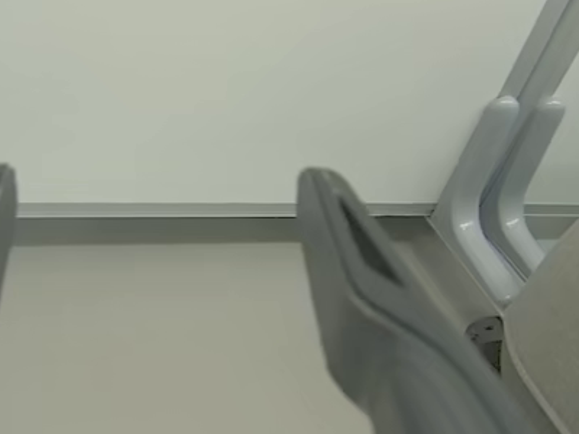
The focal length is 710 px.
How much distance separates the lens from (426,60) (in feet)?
2.55

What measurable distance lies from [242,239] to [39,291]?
0.28 metres

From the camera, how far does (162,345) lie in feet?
2.40

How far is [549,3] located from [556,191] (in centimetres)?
29.4

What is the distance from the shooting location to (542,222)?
1.01m

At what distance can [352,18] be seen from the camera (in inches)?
27.96

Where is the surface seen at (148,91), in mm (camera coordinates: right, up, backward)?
(-137, 127, -675)

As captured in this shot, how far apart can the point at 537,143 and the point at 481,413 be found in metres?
0.88

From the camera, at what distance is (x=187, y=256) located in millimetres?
849

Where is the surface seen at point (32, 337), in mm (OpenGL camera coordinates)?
(-260, -124, -683)

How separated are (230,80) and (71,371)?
1.097 ft

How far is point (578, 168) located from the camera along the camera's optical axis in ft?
3.24

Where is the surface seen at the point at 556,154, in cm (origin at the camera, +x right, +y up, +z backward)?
(33.1, 8.3, -95.5)

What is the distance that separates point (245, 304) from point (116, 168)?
224mm

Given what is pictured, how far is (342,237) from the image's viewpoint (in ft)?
0.34

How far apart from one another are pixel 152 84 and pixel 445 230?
42.9 centimetres

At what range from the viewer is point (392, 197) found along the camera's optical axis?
0.90m

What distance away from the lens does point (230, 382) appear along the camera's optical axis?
0.72m
